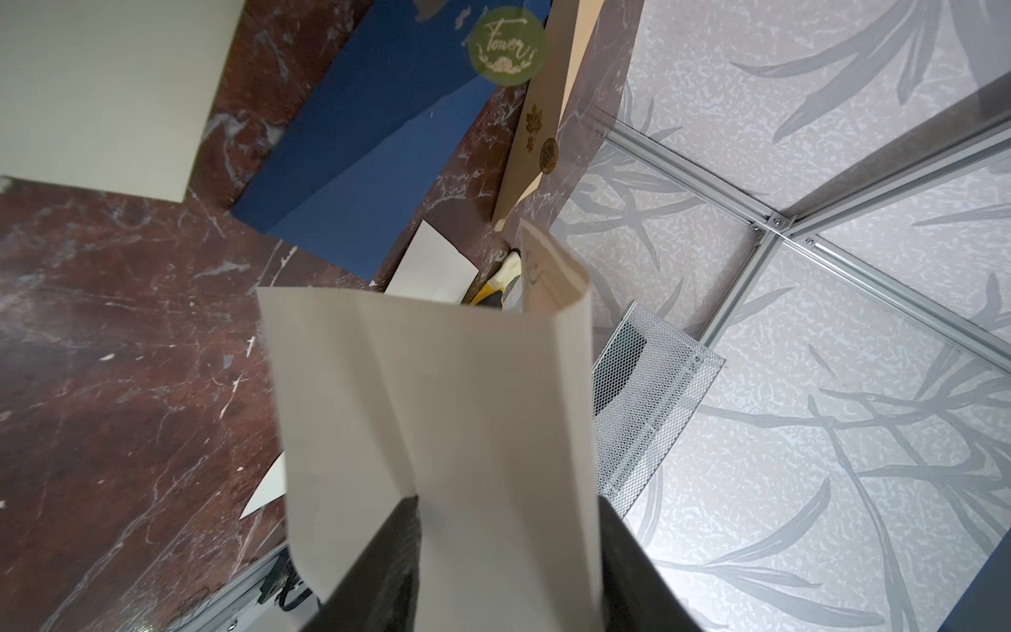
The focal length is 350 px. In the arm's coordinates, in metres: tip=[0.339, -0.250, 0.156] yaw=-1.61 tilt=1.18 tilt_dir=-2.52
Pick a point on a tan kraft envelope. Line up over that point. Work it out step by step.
Tan kraft envelope: at (563, 22)
Spot straight below the gripper: (145, 233)
Offset right in the image ≈ 0.254 m
Offset up in the image ≈ -0.081 m (as if seen from straight overhead; perspective puts the point's pixel above the landing spot)
Image right, in the arm's axes = (cos(yaw), sin(yaw)) = (cos(-1.61), sin(-1.61)) = (-0.039, -0.999)
Image up, in the arm's axes = (-sin(yaw), cos(yaw)) = (0.999, -0.039)
Move = offset right × image right + offset up × image up = 0.254 × (-0.039, -0.999) + (-0.081) × (0.999, -0.039) = (-0.091, -0.251) m
New position = tip + move = (0.339, -0.250) + (-0.091, -0.251) = (0.248, -0.501) m
Length of the move = √((-0.091)² + (-0.251)²) = 0.267 m
Lined up to begin with (within 0.02 m)? 0.267 ≥ 0.02, so no
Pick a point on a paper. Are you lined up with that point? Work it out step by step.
Paper: at (433, 275)
Spot straight below the gripper: (145, 233)
Offset right in the image ≈ 0.086 m
Offset up in the image ≈ -0.198 m
Image right, in the arm's axes = (cos(yaw), sin(yaw)) = (cos(-1.61), sin(-1.61)) = (-0.039, -0.999)
Image up, in the arm's axes = (-sin(yaw), cos(yaw)) = (0.999, -0.039)
Move = offset right × image right + offset up × image up = 0.086 × (-0.039, -0.999) + (-0.198) × (0.999, -0.039) = (-0.201, -0.078) m
New position = tip + move = (0.339, -0.250) + (-0.201, -0.078) = (0.138, -0.328) m
Length of the move = √((-0.201)² + (-0.078)²) = 0.216 m
Lined up (within 0.02 m)? 0.216 ≥ 0.02, so no
